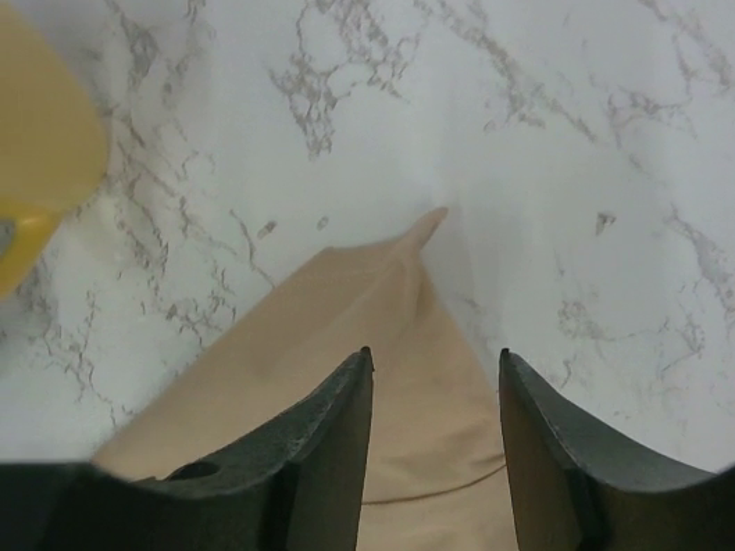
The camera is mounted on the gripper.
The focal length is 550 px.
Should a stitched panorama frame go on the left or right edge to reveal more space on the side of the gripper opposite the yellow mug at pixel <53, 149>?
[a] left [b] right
b
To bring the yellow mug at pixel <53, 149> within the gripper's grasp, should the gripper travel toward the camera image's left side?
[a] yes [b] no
a
